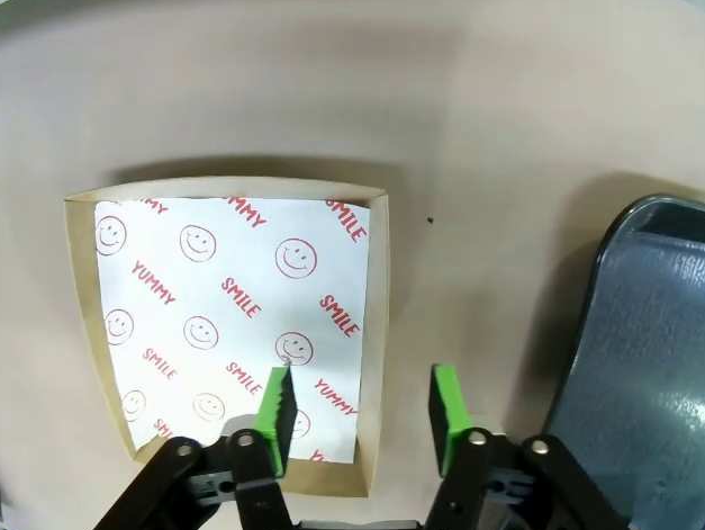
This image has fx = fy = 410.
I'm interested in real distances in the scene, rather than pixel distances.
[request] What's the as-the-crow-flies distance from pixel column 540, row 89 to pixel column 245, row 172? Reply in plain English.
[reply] approx 12.3 cm
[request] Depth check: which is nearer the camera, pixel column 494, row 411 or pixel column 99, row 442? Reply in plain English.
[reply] Going with pixel column 494, row 411.
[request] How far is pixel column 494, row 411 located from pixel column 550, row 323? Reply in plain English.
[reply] It's about 5.4 cm.
